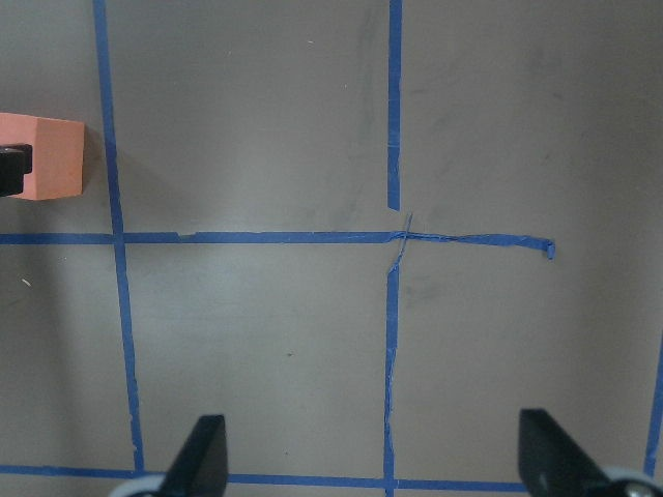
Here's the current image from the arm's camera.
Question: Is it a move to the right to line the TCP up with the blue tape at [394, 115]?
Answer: yes

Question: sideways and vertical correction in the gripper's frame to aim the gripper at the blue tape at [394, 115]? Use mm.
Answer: Move 35 mm right and 143 mm up.

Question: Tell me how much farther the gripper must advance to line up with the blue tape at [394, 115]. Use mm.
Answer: Around 249 mm forward.

